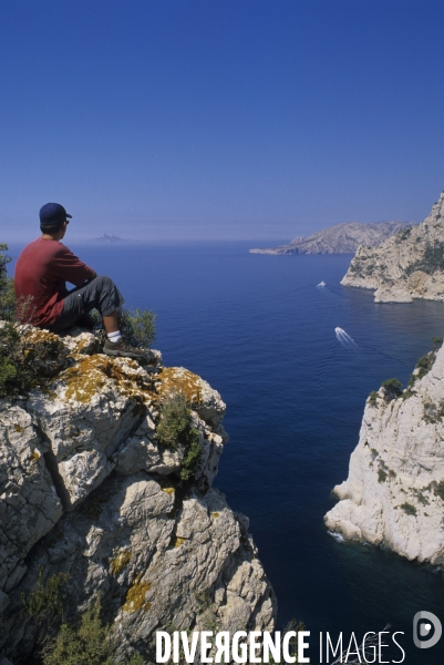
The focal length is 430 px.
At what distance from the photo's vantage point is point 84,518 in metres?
7.47

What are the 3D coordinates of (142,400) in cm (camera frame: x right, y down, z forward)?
(-148, 127, 806)

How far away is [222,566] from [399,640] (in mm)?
21023

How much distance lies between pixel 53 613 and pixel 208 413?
4433mm

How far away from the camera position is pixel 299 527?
32531 mm

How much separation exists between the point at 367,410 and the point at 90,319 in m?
29.5

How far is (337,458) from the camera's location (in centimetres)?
4053

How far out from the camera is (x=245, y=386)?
179ft

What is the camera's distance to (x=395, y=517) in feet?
99.1

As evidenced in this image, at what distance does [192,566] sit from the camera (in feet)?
27.7

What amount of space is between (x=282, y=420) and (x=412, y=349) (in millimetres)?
35904

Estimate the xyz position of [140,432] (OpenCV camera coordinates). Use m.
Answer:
(-1.51, 1.85, 7.99)

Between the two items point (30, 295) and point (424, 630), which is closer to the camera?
point (30, 295)

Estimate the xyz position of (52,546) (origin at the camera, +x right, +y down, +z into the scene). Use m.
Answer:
(-2.77, 3.50, 7.07)

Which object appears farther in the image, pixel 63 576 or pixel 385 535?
pixel 385 535

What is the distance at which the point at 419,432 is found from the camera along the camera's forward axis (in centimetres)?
3020

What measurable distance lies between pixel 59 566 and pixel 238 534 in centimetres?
375

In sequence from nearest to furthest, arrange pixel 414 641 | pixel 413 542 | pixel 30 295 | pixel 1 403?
pixel 1 403, pixel 30 295, pixel 414 641, pixel 413 542

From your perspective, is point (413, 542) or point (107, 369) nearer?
point (107, 369)

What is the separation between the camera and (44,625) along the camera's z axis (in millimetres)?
6801

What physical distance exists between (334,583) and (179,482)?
957 inches

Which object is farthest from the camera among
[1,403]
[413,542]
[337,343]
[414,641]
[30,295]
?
[337,343]

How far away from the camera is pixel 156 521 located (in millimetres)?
8125
